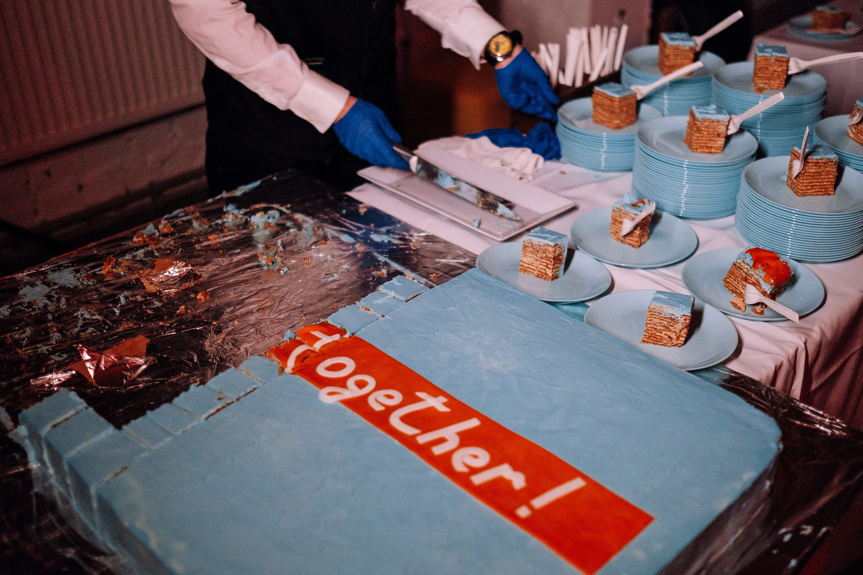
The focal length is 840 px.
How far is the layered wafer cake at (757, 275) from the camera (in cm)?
116.8
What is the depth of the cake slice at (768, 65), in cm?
148.0
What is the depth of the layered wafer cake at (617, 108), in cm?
155.5
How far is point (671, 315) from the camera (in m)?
1.02
